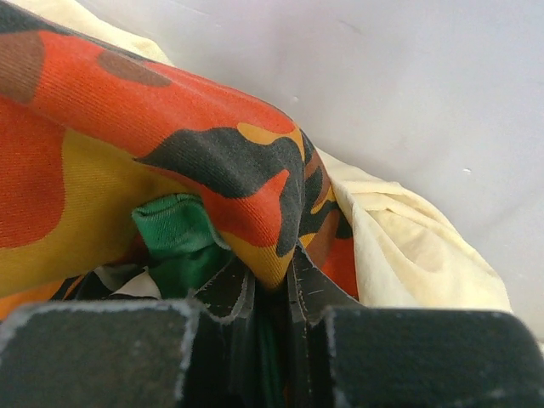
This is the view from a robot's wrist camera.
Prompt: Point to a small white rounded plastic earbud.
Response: No small white rounded plastic earbud visible.

Prompt: Could you estimate how far the point at (x=166, y=132) is from the camera, in millimeters? Leave out the unit.
Response: 87

Prompt: The orange camouflage cloth @ (x=127, y=119) — depth, in millimeters? Leave out the unit.
Response: 84

Prompt: Has the point at (x=269, y=295) got more than 200 millimetres of space between it and the camera?
Response: No.

